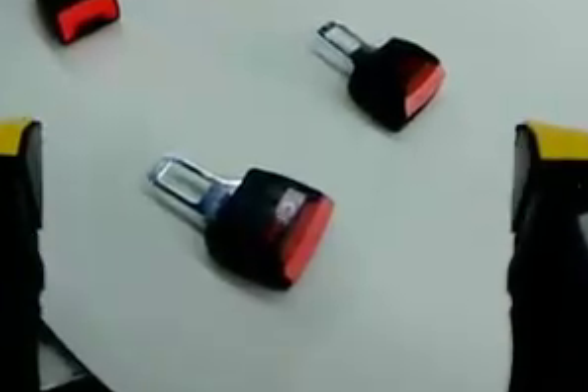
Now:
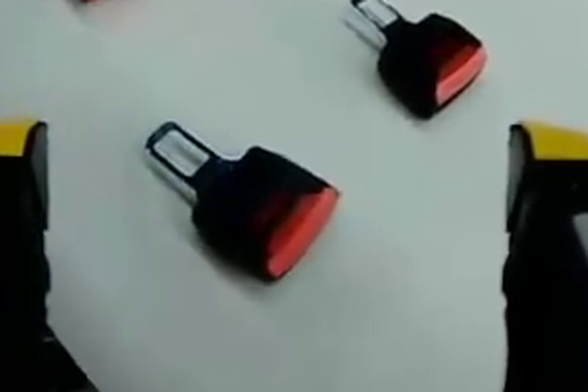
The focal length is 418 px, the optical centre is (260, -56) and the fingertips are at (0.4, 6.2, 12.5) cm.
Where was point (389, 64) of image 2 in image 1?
[358, 86]
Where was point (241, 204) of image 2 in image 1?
[249, 222]
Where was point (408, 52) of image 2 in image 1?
[375, 73]
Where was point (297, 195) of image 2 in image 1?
[300, 207]
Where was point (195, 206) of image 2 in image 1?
[204, 230]
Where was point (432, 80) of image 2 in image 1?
[401, 96]
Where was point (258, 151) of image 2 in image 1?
[256, 172]
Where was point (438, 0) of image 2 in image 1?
[393, 27]
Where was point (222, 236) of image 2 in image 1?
[236, 252]
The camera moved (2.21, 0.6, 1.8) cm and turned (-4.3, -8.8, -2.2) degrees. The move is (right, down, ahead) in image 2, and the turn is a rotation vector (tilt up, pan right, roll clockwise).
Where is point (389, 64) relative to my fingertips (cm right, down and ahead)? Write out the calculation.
Same point in image 1: (358, 86)
Lens distortion: small
Corrected for the turn = (358, 86) rotated by (4.3, 8.8, 2.2) degrees = (420, 63)
Disparity in x = 420 - 389 = 31 px
Pixels from centre = 420 - 260 = 160 px
Depth = (focal length * move right - pixels from centre * move ahead) / disparity = (418 * 2.21 - 160 * 1.8) / 31 = (923.78 - 288) / 31 = 635.78 / 31 = 20.5 cm
Right of the camera: about 6.7 cm
Down from the camera: about 6.3 cm
From the fingertips = (right, down, depth) - fingertips = (6.7, 6.3, 20.5) - (0.4, 6.2, 12.5) = (6.3, 0.1, 8.0) cm
Between the fingers? no
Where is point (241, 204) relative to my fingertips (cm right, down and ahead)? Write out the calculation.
Same point in image 1: (249, 222)
Lens distortion: significant, but it mostly cancels in the depth
Corrected for the turn = (249, 222) rotated by (4.3, 8.8, 2.2) degrees = (303, 181)
Disparity in x = 303 - 241 = 62 px
Pixels from centre = 303 - 260 = 43 px
Depth = (focal length * move right - pixels from centre * move ahead) / disparity = (418 * 2.21 - 43 * 1.8) / 62 = (923.78 - 77.4) / 62 = 846.38 / 62 = 13.7 cm
Right of the camera: about -0.7 cm
Down from the camera: about 9.9 cm
From the fingertips = (right, down, depth) - fingertips = (-0.7, 9.9, 13.7) - (0.4, 6.2, 12.5) = (-1.1, 3.7, 1.2) cm
Between the fingers? no
